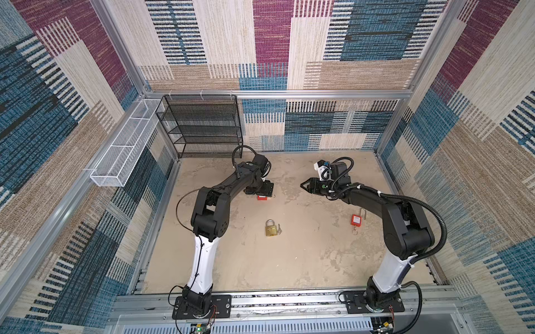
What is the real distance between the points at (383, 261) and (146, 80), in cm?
113.5
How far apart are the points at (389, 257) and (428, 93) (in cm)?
73.3
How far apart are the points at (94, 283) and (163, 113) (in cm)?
68.1
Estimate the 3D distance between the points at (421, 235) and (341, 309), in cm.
41.9
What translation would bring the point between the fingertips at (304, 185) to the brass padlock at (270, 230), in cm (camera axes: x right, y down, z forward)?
-15.1, 19.2, -4.7
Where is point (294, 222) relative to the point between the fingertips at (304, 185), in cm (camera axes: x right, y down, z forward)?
-4.4, 16.4, -1.7
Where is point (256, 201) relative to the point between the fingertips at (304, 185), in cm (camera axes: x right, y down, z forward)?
-22.1, 8.3, 6.7
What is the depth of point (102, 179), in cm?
68.2
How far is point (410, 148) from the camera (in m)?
1.016
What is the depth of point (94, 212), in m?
0.678
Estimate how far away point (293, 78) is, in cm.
94.4
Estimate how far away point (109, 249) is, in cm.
74.1
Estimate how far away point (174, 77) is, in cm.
91.8
